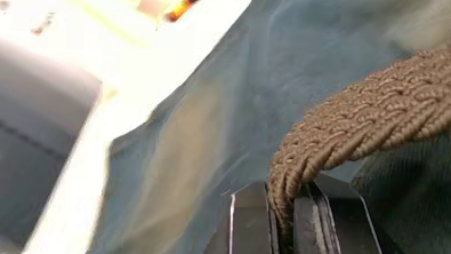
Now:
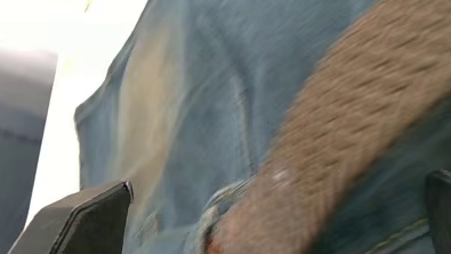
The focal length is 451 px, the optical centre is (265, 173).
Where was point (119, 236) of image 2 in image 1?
on the gripper
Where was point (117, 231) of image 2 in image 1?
on the gripper
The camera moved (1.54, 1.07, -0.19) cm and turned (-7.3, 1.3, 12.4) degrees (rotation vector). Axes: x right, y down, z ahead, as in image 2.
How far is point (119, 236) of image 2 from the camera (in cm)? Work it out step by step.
In image 1: it moves with the camera, so can't triangulate
Depth ≈ 9.4 cm
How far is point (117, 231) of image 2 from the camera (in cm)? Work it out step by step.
In image 1: it moves with the camera, so can't triangulate
Depth ≈ 9.2 cm
